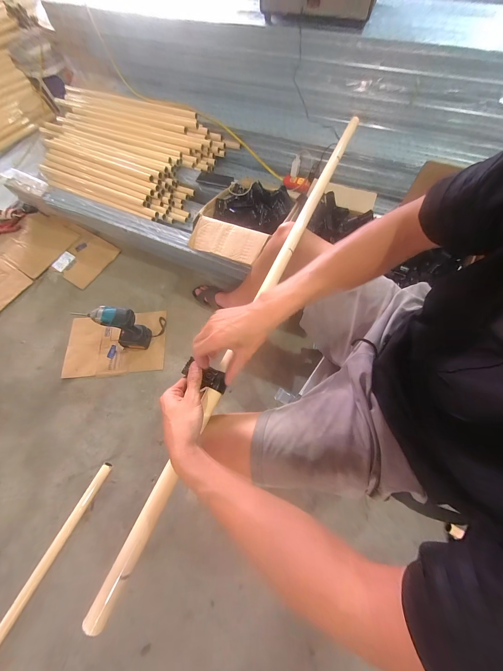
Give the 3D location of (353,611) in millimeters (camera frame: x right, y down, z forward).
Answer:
(89, 240, 211)

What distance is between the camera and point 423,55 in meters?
0.831

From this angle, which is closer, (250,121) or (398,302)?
(398,302)

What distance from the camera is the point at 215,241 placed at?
2.669 feet

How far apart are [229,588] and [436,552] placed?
0.758 m

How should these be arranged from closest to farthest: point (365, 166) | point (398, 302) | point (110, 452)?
point (398, 302), point (110, 452), point (365, 166)

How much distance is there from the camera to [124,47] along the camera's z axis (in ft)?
3.548

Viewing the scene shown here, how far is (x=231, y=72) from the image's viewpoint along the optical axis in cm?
104.0

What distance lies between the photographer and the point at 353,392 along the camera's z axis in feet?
1.383

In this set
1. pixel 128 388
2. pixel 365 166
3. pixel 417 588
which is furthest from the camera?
pixel 365 166

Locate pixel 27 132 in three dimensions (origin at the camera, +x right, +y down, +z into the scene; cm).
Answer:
(-139.9, -126.9, 151.4)

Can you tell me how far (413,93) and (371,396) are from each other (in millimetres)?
1188

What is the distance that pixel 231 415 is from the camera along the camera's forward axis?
428 mm

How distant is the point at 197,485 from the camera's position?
0.284m

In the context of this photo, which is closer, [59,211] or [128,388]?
[128,388]

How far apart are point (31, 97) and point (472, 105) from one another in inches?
96.95

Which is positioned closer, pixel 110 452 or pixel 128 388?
pixel 110 452

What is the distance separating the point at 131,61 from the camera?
3.686ft

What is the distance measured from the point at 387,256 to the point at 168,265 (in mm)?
1002

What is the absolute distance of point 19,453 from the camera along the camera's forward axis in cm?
85.6

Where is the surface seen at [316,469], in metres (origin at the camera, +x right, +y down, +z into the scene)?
(0.099, 0.203, 0.368)

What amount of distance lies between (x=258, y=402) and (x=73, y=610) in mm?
801

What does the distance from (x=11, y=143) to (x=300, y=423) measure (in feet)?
7.505
